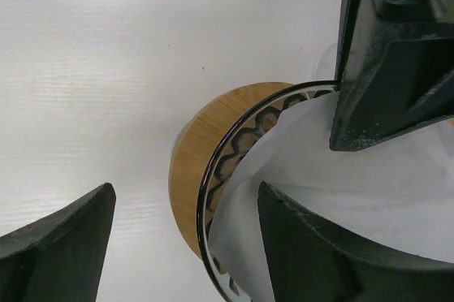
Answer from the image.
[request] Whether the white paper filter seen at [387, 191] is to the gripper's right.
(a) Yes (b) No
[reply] (a) Yes
